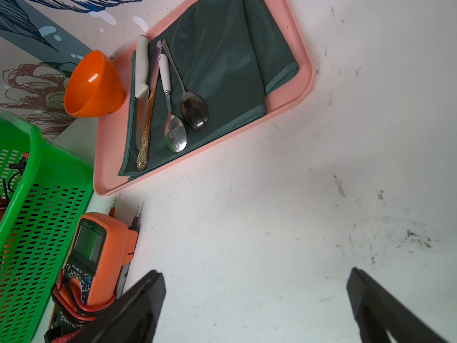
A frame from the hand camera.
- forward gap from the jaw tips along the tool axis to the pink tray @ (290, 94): 6.7 inches
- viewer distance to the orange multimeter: 9.3 inches
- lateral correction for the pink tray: Right
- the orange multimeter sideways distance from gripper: 7.3 inches to the left
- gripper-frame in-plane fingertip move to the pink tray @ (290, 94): 1.6 inches to the right / 2.4 inches up
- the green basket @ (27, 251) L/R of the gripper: Left
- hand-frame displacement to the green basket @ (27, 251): 13.2 inches to the left / 5.5 inches down / 5.4 inches forward
